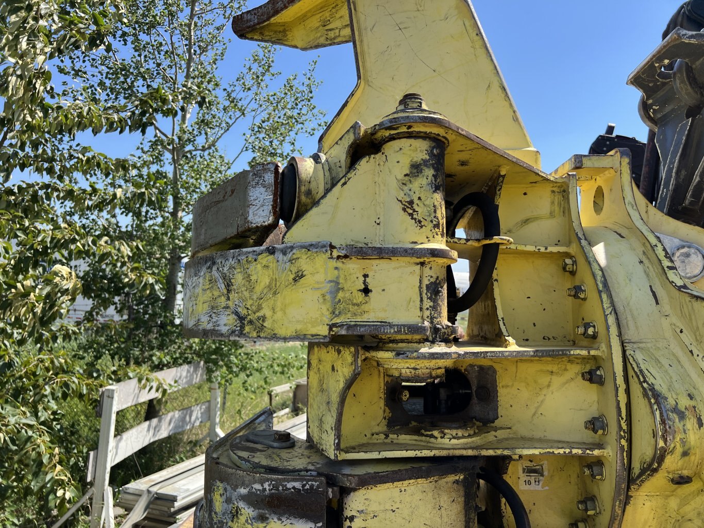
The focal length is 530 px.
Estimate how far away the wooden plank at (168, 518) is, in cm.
419.9
